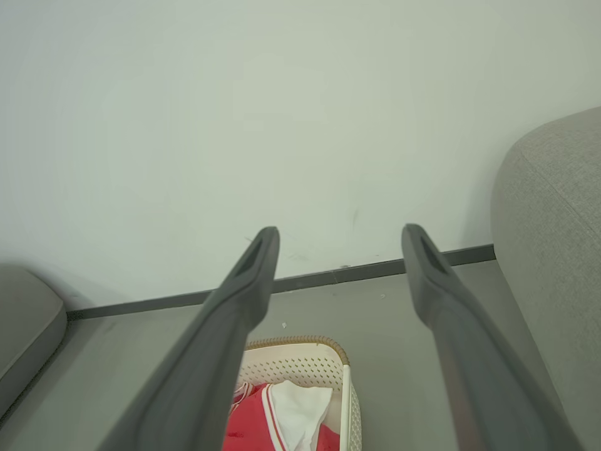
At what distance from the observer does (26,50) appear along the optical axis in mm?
562

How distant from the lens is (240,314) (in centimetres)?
8.1

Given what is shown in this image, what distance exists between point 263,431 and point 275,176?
441 millimetres

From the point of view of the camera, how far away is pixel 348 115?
1.724 ft

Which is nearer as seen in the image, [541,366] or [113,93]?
[541,366]

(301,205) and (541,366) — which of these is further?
(301,205)

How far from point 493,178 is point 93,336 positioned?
1.190m

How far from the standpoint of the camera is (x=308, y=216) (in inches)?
26.72

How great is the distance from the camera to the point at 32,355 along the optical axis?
917mm

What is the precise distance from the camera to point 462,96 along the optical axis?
1.528 feet

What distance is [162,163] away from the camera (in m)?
0.664

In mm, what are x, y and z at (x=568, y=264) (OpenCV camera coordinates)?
(258, 37, 275)

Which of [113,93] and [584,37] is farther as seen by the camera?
[113,93]

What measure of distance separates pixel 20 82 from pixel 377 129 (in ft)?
2.261

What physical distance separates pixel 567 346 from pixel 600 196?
0.154 metres

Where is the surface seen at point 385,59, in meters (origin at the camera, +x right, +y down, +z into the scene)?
(0.129, -0.254, 0.459)

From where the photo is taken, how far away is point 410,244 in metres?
0.093

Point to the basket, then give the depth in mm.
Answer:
(298, 362), 537 mm
